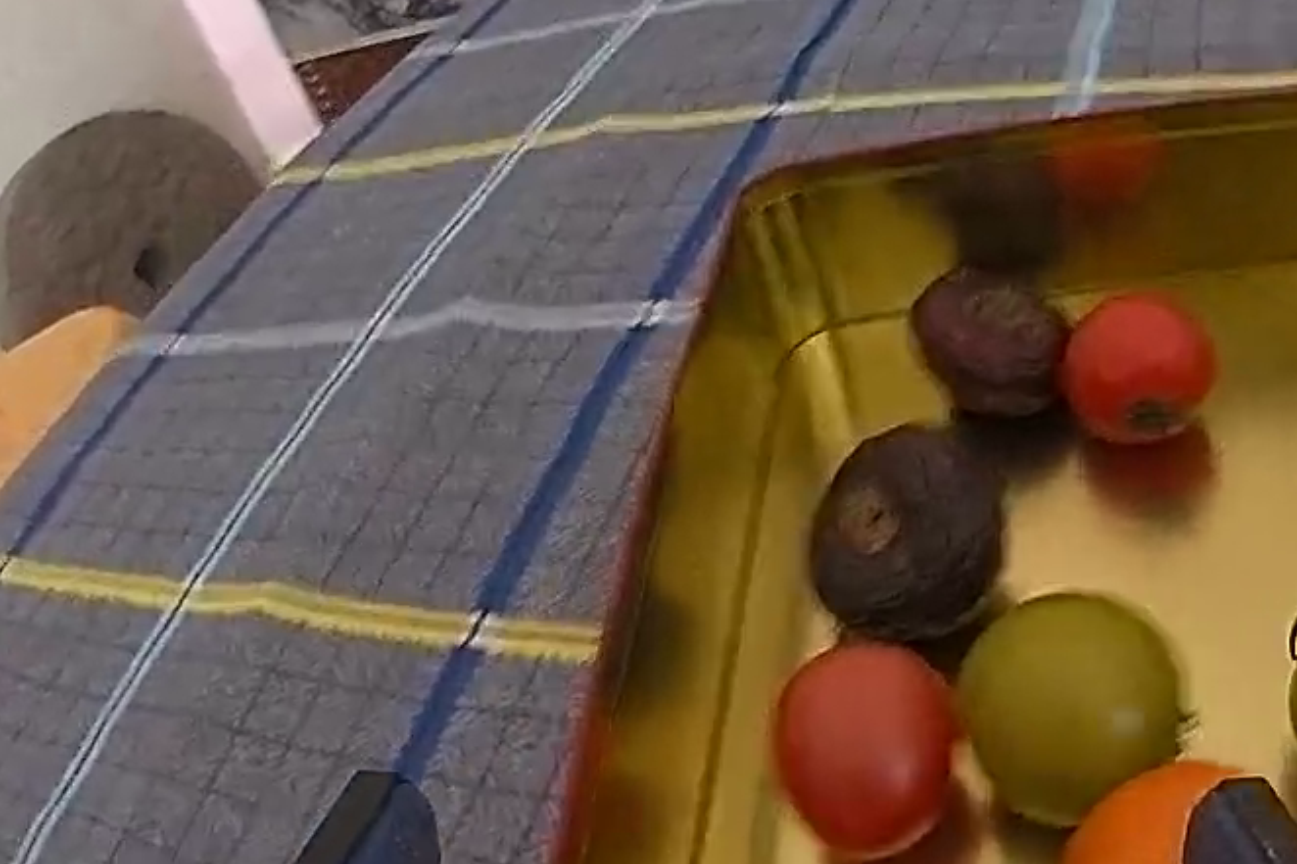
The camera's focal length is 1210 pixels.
A gripper closing on the small red fruit @ x=1143, y=355 needs an opening of about 31 mm.
Side to side, the width of the small dark brown fruit @ x=990, y=337 is about 31 mm.
Along the camera's viewing axis, the small dark brown fruit @ x=990, y=337 is 247 mm out.
